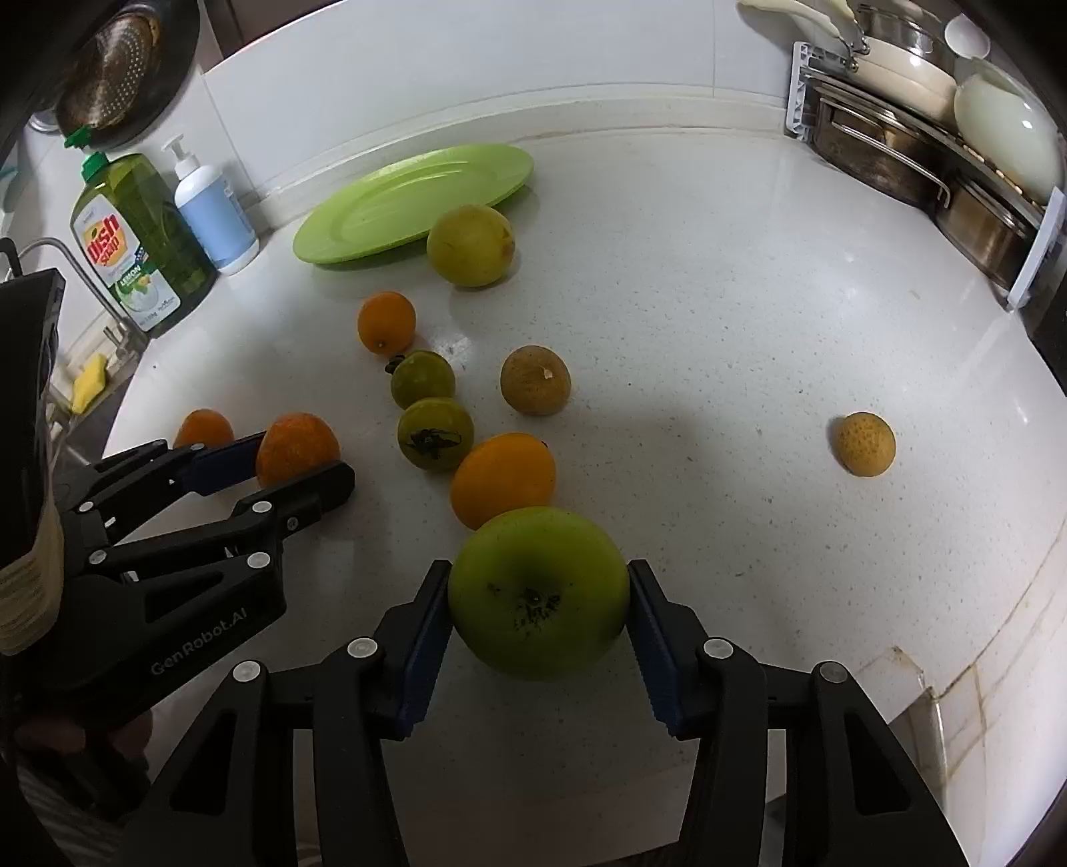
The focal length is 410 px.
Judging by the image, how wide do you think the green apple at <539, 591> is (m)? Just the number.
0.047
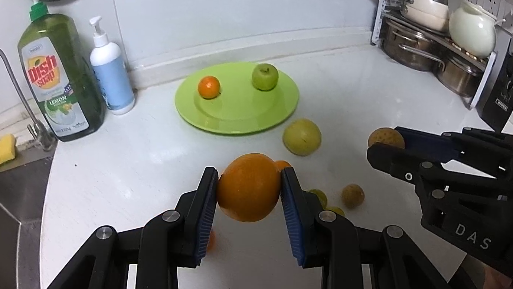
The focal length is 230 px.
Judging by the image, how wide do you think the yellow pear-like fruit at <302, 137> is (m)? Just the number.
0.050
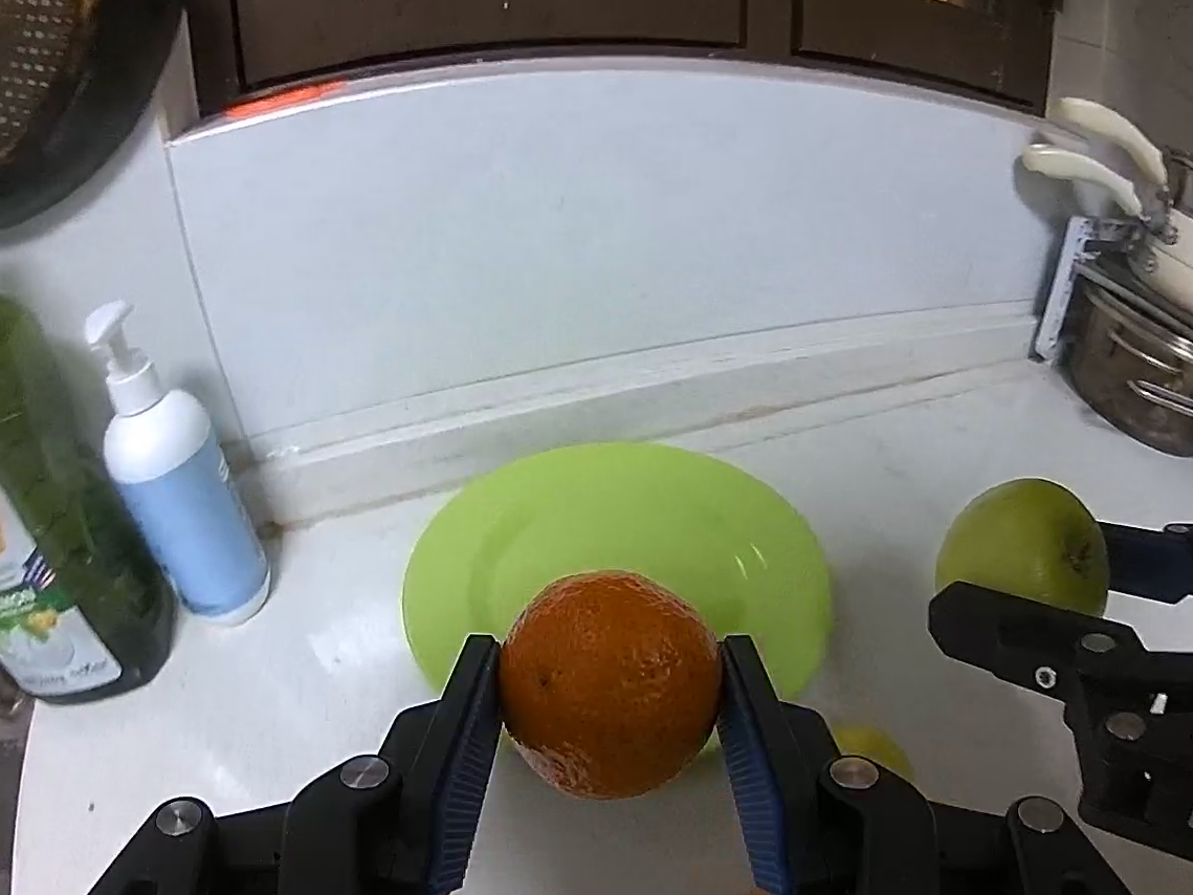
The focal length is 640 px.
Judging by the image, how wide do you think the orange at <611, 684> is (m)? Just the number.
0.038
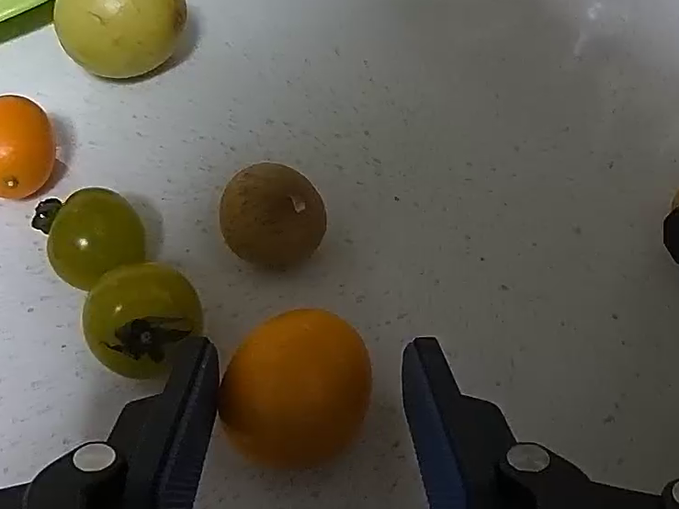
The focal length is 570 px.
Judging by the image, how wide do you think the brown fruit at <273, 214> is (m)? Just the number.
0.029
